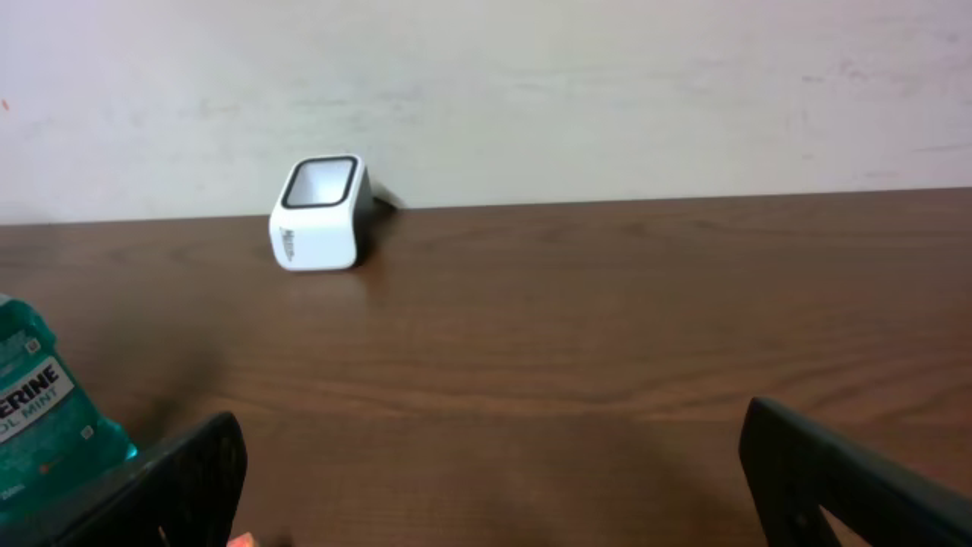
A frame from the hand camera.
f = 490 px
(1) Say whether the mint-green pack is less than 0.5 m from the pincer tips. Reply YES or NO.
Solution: YES.
